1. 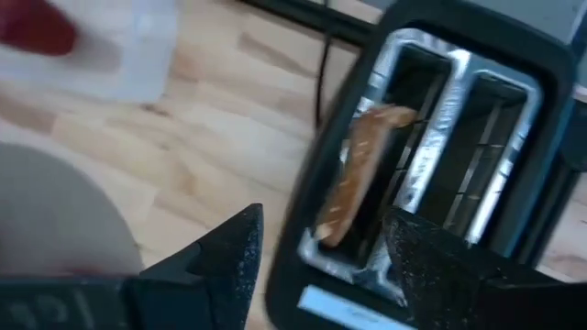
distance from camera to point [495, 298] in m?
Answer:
0.054 metres
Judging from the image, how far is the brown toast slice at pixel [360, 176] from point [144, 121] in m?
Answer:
0.284 metres
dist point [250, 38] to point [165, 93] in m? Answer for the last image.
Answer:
0.119 metres
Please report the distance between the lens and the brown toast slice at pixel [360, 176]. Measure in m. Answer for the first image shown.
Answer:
0.178 metres
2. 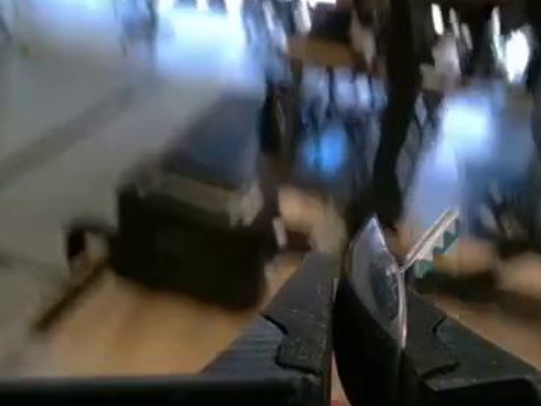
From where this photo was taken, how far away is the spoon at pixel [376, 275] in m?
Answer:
0.090 metres
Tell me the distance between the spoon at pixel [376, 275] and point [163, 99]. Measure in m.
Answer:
3.768 metres
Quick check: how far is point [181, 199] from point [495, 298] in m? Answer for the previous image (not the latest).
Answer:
0.342 metres
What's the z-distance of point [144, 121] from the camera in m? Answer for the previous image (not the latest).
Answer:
0.350 metres
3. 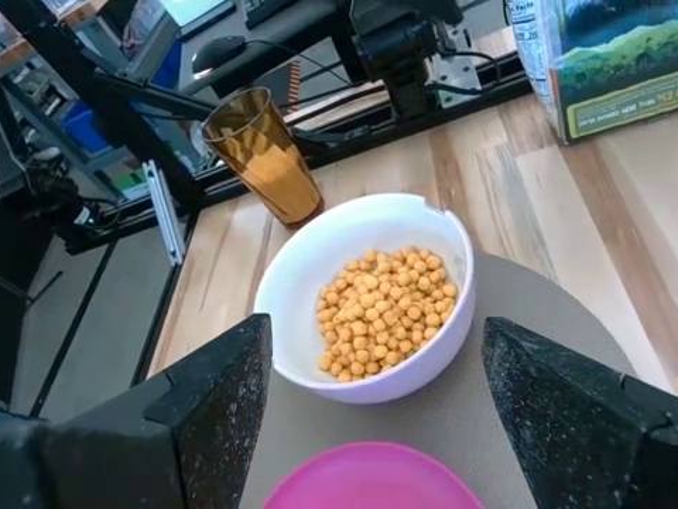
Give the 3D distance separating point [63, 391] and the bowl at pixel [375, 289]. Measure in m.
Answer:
2.193 metres
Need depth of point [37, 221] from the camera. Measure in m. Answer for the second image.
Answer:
2.291 metres
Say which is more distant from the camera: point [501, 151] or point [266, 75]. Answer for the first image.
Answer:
Point [266, 75]
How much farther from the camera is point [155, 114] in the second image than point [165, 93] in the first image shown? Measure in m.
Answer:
3.083 metres
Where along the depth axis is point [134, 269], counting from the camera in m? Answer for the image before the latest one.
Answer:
0.738 metres
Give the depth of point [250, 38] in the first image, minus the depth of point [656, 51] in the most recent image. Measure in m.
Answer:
-0.067 metres
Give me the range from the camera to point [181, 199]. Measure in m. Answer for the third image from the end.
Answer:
0.349 metres
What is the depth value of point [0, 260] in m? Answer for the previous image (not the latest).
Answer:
2.037 metres
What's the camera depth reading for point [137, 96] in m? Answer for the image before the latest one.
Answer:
3.666 metres
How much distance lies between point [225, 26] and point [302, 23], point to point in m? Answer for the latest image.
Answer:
0.273 metres
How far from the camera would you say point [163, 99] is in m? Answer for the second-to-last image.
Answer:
3.685 metres
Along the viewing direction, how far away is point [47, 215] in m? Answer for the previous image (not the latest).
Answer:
2.333 metres
